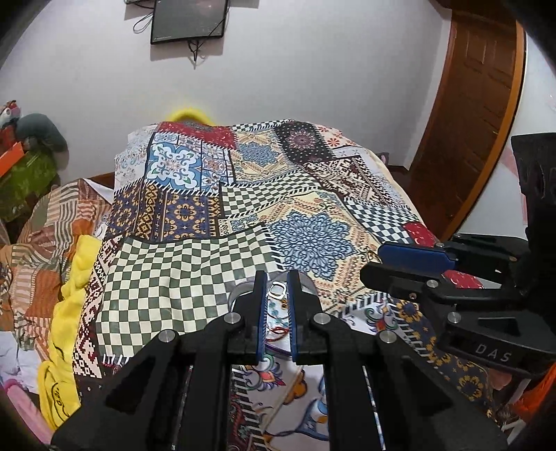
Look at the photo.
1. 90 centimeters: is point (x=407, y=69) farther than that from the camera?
Yes.
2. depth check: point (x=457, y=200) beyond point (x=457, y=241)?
Yes.
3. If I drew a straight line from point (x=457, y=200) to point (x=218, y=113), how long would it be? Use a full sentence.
The distance from point (x=457, y=200) to point (x=218, y=113) is 196.8 centimeters.
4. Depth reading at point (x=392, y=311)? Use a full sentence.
The scene depth at point (x=392, y=311) is 21.7 centimeters.
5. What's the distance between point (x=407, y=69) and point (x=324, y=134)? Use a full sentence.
Point (x=324, y=134) lies at a distance from point (x=407, y=69) of about 143.5 centimeters.
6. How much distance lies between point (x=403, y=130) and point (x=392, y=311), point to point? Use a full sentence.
The estimated distance from point (x=392, y=311) to point (x=403, y=130) is 203.8 centimeters.
